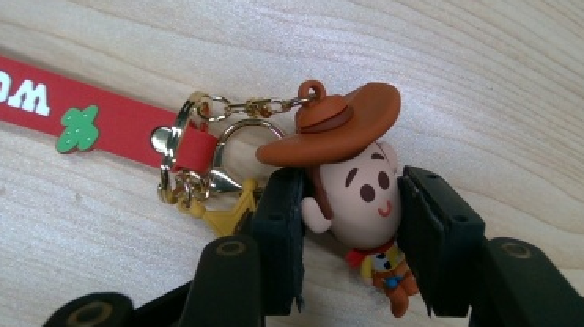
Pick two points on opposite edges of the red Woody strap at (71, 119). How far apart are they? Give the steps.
True size ~ 2.0 cm
Endpoints: (61, 152), (84, 83)
Size in the image = sqrt((84 - 61)**2 + (152 - 83)**2) = 73 px
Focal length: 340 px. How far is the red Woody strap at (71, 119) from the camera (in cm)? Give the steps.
Distance = focal length * true size / size in the image = 340 * 2.0 / 73 = 9.3 cm
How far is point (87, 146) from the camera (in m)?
0.093
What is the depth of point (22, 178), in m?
0.095
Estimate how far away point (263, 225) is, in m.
0.070
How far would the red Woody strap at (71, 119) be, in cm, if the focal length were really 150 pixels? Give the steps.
Distance = focal length * true size / size in the image = 150 * 2.0 / 73 = 4.1 cm
